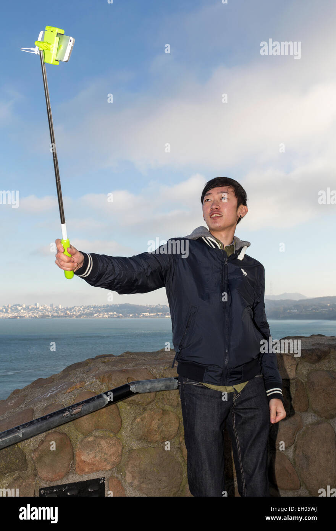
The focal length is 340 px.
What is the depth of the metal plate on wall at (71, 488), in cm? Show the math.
Opposite edges: (39, 489), (105, 489)
True size ≈ 34.9 cm
Size in the image = 105 - 39 = 66 px
Distance from the camera = focal length * true size / size in the image = 340 * 34.9 / 66 = 179.8 cm
